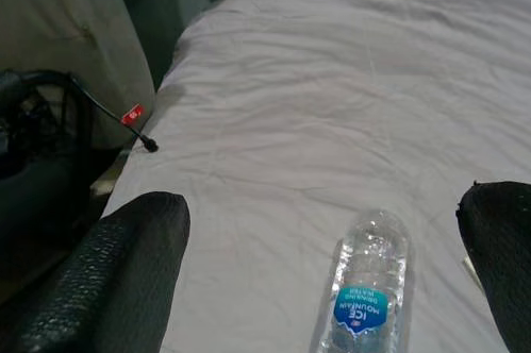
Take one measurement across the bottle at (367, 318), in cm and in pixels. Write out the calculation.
True size ≈ 5.8 cm
Endpoints: (329, 313), (403, 324)
Apparent size = √((403 − 329)² + (324 − 313)²) = 75 px
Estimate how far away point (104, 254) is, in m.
0.067
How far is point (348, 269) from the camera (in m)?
0.364
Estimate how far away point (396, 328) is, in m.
0.323
